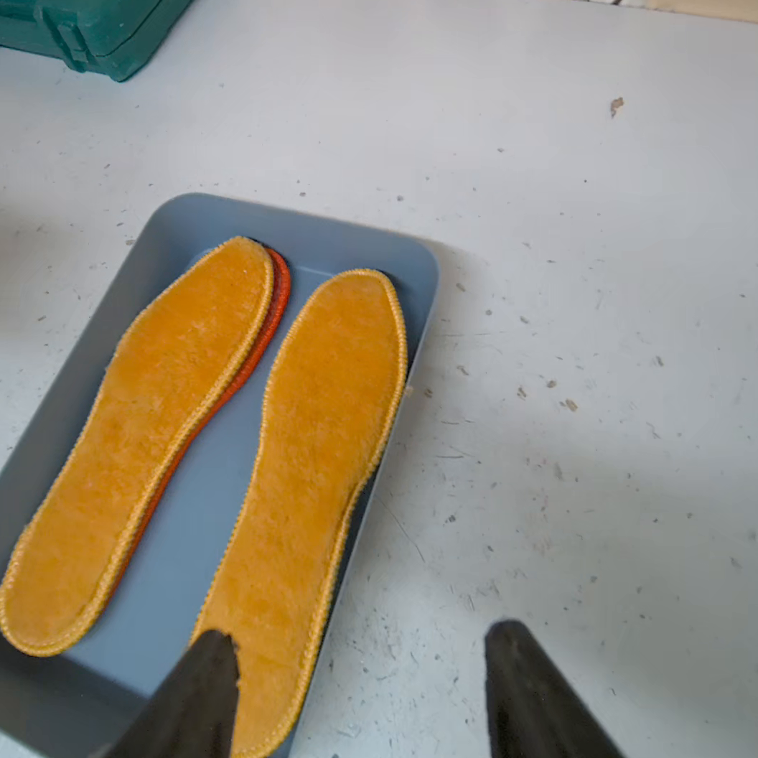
Q: how far are the fingertips from the orange-edged insole seen at <278, 297>?
=> approx. 23.5 centimeters
